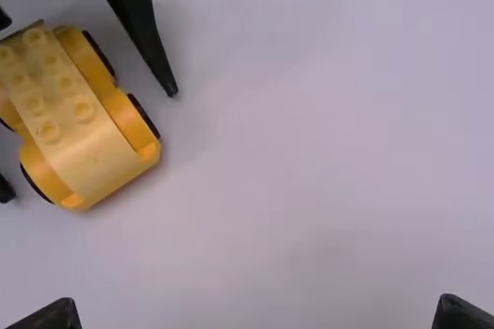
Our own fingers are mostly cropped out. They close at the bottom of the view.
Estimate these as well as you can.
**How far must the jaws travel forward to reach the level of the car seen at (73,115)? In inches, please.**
3.3 inches

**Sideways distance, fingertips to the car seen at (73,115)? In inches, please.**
left 3.1 inches

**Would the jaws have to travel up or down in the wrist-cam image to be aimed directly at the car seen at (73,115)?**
up

